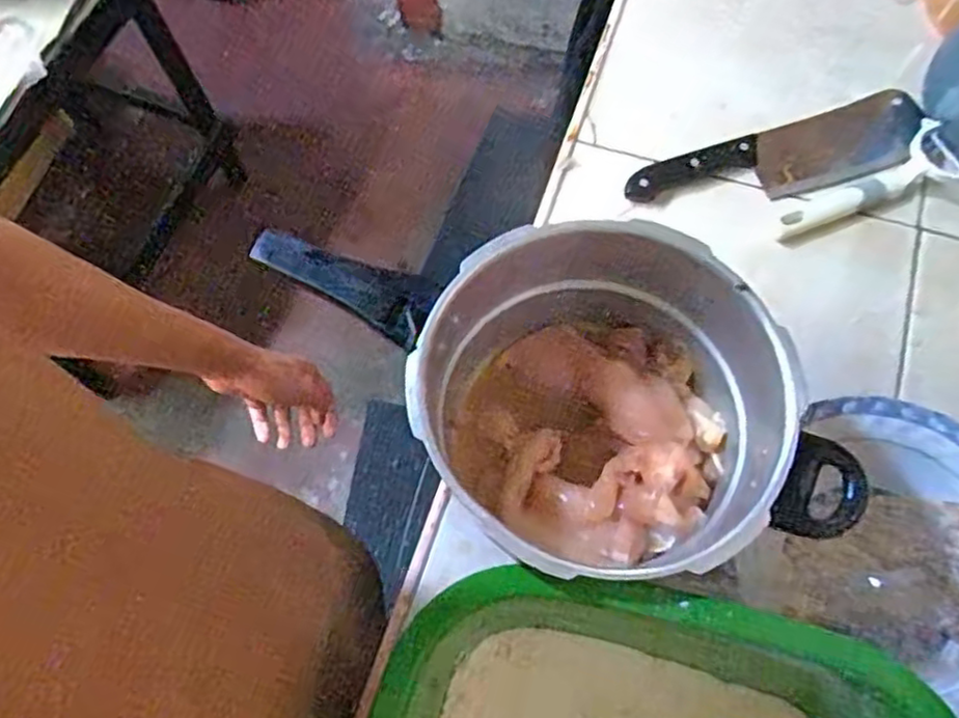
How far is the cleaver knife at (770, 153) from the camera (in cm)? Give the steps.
Edges: (633, 202), (922, 111)
Real span parallel to the image plane ≈ 25.6 cm
Apparent span = √((922 − 633)² + (202 − 111)²) = 303 px
Focal length ≈ 700 px
Depth = focal length × real span / apparent span = 700 × 25.6 / 303 = 59.1 cm
